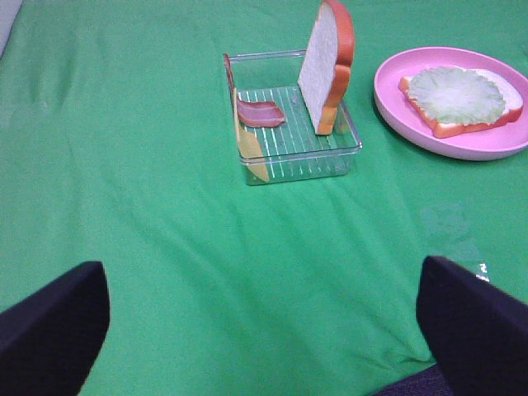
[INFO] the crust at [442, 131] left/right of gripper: Right.
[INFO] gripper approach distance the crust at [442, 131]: 37.9 cm.
